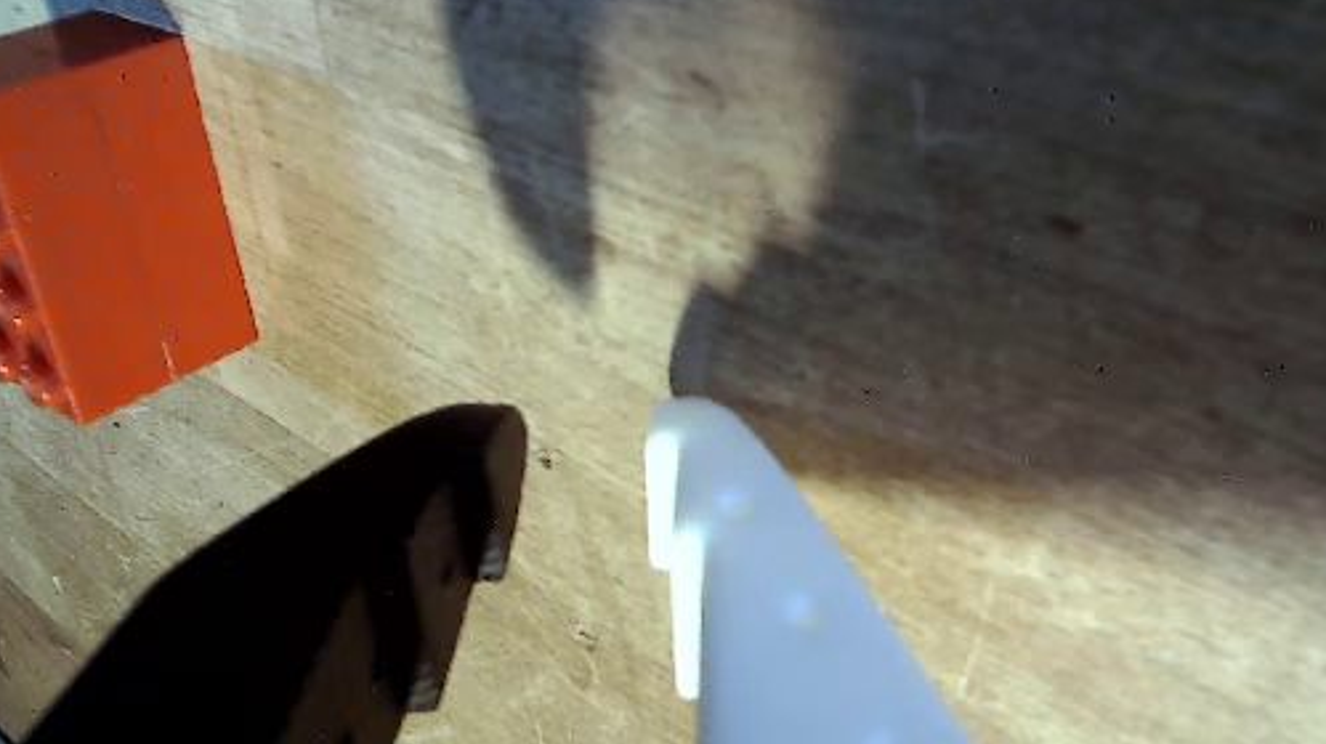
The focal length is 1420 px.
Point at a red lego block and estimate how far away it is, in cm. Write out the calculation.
Location: (73, 219)
Opposite edges: (21, 31), (143, 396)
Span in pixels = √((143 − 21)² + (396 − 31)²) = 385 px
True span ≈ 4.2 cm
Distance from the camera = focal length × true span ÷ span in pixels = 1420 × 4.2 ÷ 385 = 15.5 cm
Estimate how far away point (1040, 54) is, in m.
0.09
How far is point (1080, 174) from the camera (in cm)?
8.8
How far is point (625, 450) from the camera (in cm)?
13.3
